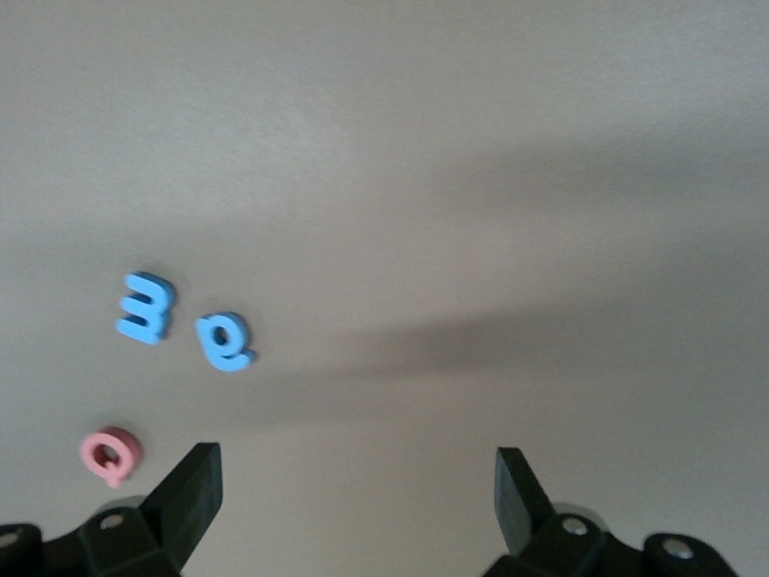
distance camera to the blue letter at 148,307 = 25.2 centimeters
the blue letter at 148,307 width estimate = 2.7 centimeters
